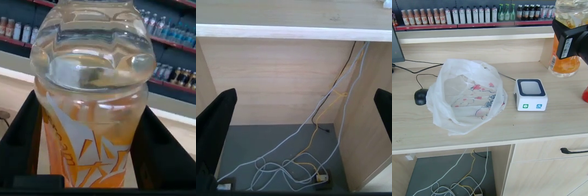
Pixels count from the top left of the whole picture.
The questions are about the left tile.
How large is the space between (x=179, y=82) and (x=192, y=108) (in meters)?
1.46

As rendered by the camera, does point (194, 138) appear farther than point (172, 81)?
No

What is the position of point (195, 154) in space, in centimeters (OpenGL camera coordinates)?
(35.3, -20.9, -71.7)

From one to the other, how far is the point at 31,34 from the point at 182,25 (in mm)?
1526

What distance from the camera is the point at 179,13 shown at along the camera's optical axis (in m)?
1.96

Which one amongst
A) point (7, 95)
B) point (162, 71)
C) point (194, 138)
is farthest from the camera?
point (162, 71)

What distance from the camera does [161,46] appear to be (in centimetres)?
201.5

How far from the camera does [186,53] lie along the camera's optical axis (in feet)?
6.88

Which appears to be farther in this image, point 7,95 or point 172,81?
point 172,81

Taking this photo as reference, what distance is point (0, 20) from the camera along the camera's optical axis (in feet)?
5.03

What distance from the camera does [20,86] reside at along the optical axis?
519 millimetres

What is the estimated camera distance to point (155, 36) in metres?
1.89

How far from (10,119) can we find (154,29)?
174.9cm

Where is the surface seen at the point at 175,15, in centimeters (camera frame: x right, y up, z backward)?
(77.4, 84.5, -196.1)

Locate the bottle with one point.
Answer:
(92, 109)

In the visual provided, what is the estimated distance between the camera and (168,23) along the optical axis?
192.9 centimetres

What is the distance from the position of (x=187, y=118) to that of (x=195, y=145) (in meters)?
0.24

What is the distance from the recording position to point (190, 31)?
1.96 meters
